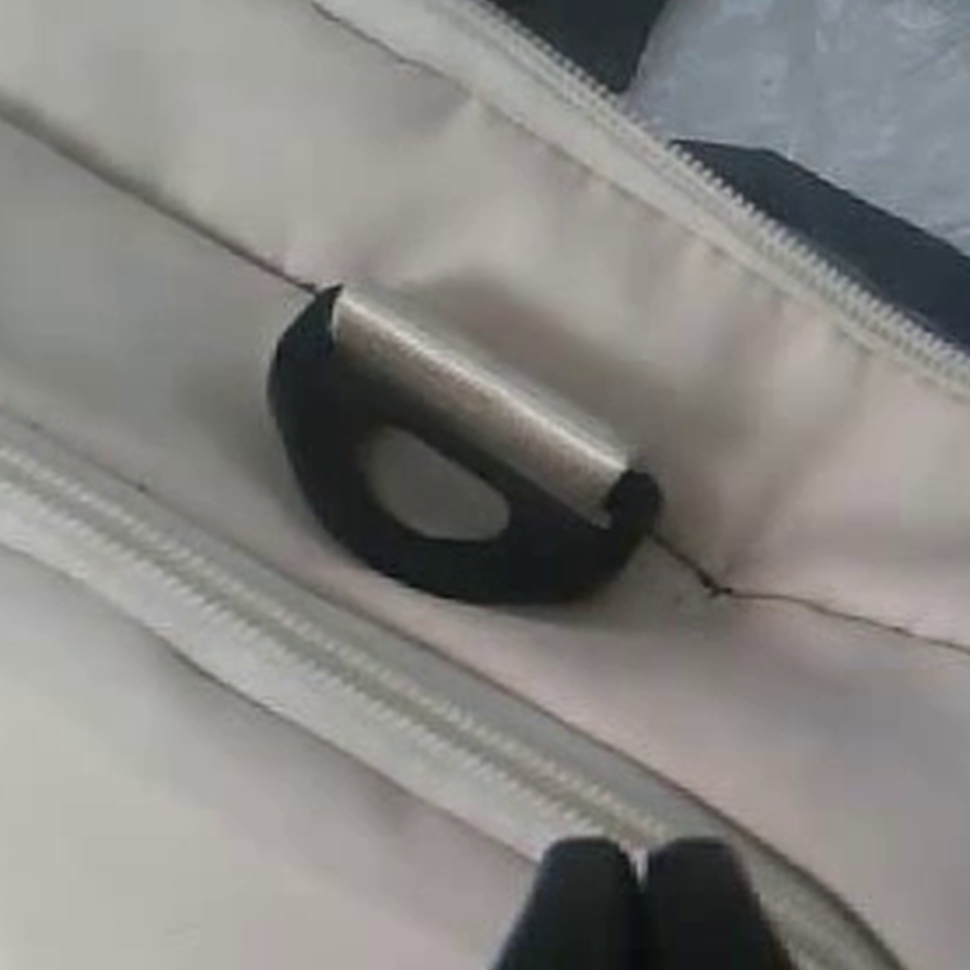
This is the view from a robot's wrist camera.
Could a parallel gripper set to 5 cm close around the black strap clip? Return a boolean. -> true
Tell me how long the black strap clip is, end to end. -> about 4.6 cm
